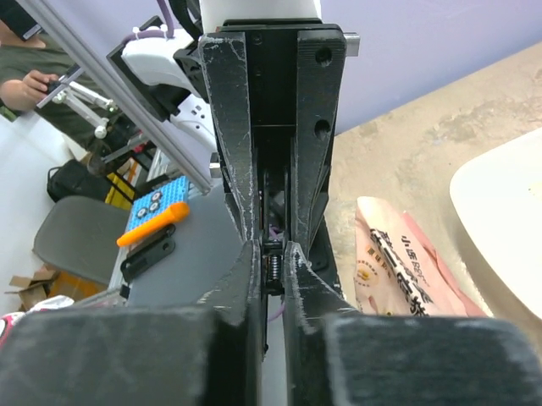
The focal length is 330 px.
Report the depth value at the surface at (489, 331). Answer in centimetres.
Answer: 3.4 centimetres
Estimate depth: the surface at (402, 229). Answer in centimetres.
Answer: 41.1 centimetres
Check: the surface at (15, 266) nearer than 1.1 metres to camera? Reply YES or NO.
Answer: NO
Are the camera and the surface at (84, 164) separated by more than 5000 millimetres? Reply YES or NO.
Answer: NO
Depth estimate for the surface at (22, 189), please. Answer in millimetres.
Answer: 2257 millimetres
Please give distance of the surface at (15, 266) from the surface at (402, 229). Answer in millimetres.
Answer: 2398 millimetres
